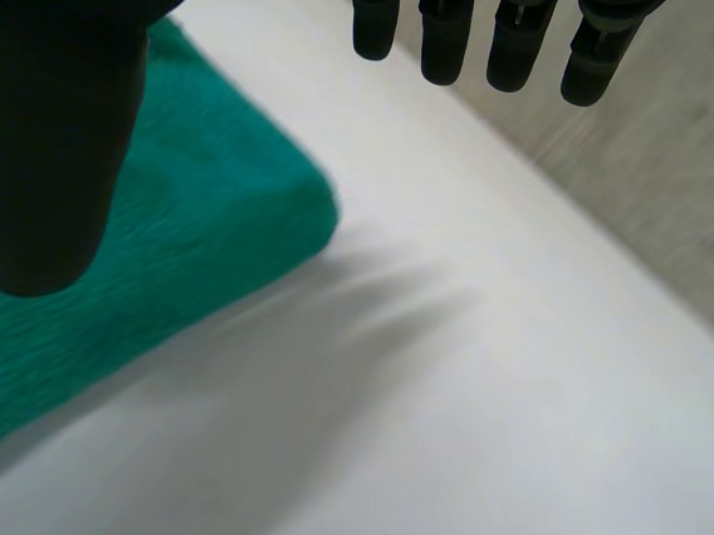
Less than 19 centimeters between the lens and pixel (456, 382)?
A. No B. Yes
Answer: A
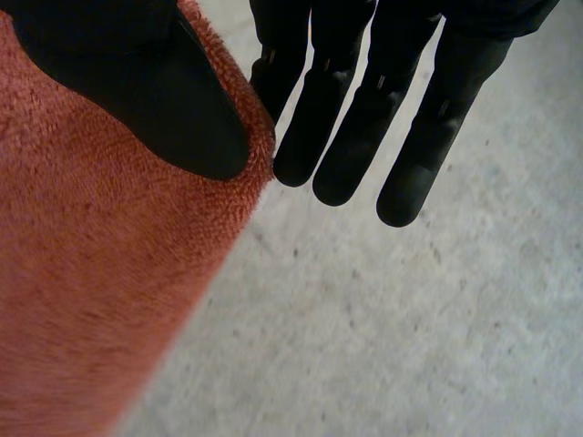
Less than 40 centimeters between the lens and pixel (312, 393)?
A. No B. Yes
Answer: A
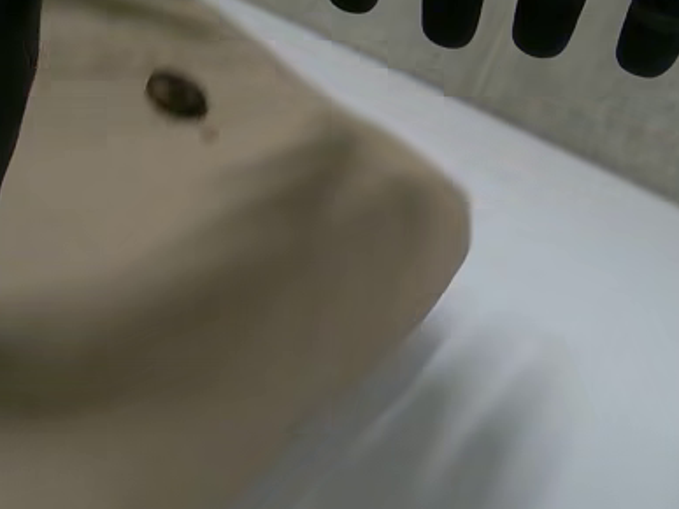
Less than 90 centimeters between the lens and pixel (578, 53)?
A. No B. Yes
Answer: B
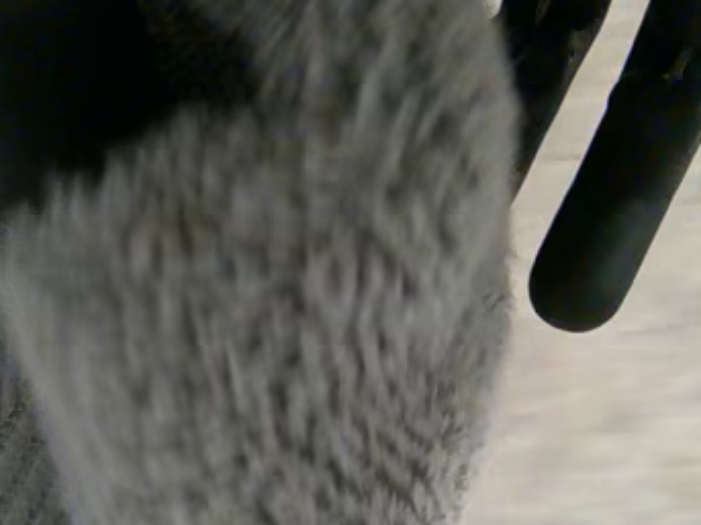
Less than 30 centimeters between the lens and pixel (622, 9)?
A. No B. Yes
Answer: A
